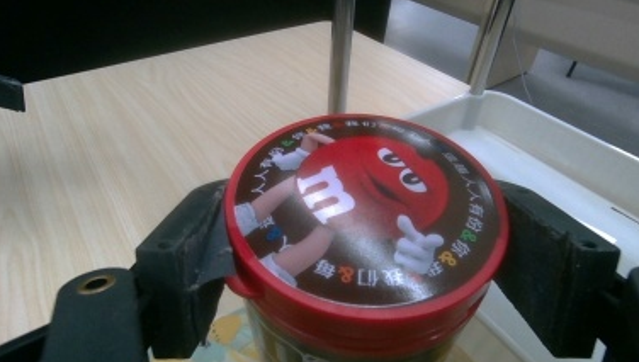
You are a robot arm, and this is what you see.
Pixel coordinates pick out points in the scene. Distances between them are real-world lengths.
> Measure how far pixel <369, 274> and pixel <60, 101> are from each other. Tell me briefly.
Looks like 50.1 centimeters.
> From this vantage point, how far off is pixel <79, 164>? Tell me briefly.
Estimated at 35.7 centimeters.
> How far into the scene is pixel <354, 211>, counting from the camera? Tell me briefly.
7.8 centimeters from the camera.
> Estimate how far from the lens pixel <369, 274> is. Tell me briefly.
Close to 6.7 centimeters.
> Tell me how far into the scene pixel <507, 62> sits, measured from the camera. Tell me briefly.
Estimated at 183.7 centimeters.
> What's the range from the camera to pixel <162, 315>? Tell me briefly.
Maybe 6.7 centimeters.
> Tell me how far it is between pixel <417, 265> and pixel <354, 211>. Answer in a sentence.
It comes to 1.7 centimeters.
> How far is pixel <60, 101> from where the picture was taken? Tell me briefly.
43.9 centimeters from the camera.
